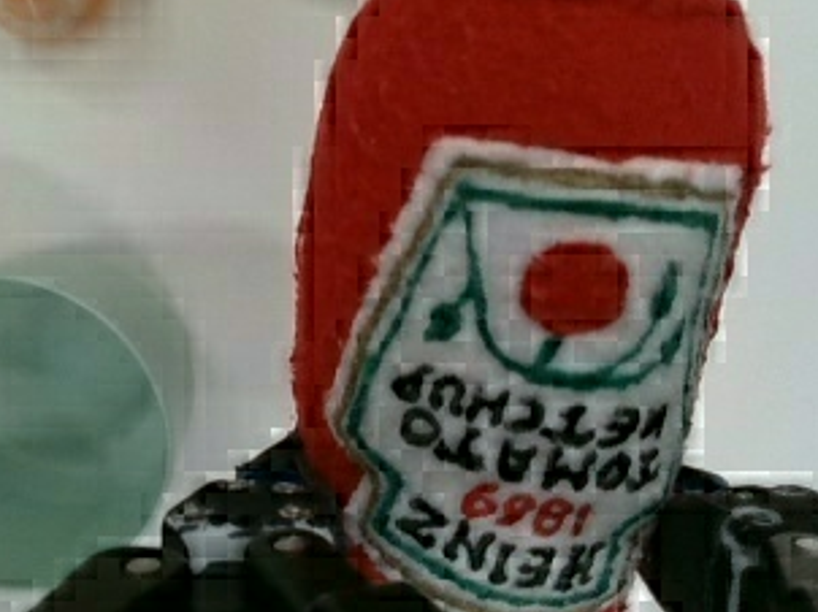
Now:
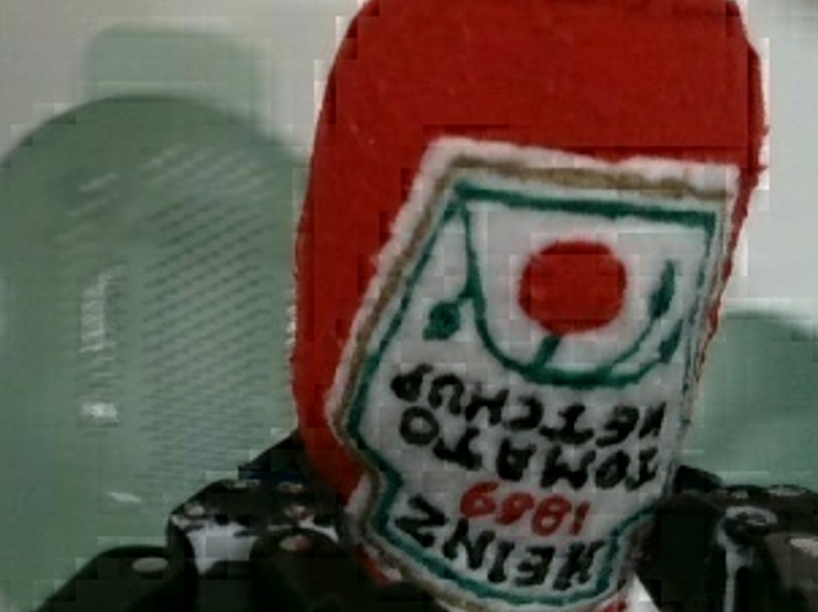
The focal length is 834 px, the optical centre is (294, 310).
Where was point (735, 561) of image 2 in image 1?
on the gripper
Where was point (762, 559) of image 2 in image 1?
on the gripper
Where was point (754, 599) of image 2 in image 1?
on the gripper
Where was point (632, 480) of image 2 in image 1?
on the gripper
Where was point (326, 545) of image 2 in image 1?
on the gripper
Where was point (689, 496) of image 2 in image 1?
on the gripper
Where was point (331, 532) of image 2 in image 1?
on the gripper
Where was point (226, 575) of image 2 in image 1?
on the gripper
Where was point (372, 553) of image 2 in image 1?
moved
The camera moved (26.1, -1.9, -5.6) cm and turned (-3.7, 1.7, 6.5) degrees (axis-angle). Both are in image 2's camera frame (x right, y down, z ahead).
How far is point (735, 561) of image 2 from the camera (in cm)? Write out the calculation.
In image 1: it moves with the camera, so can't triangulate
Estimated depth ≈ 11.6 cm
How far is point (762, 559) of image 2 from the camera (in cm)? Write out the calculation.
In image 1: it moves with the camera, so can't triangulate
Estimated depth ≈ 11.1 cm
